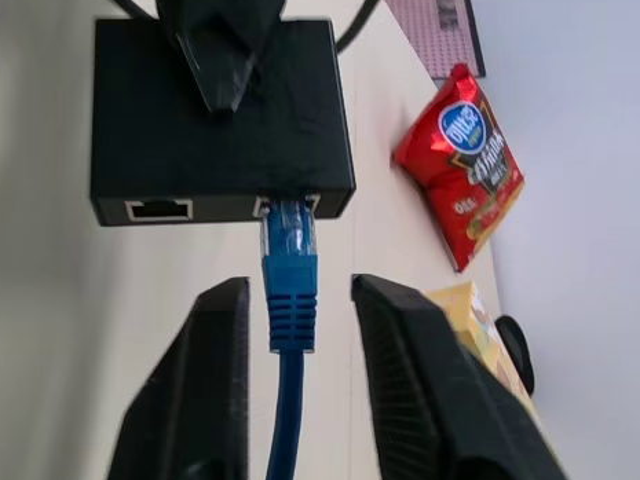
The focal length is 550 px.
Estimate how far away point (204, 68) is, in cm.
12.8
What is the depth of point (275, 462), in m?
0.108
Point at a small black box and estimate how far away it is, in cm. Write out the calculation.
Pixel: (176, 162)
Endpoints: (94, 122), (344, 122)
Size in pixels = 344 − 94 = 250 px
Physical size ≈ 5.9 cm
Depth = focal length × physical size ÷ size in pixels = 550 × 5.9 ÷ 250 = 13.0 cm
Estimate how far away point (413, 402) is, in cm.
6.6
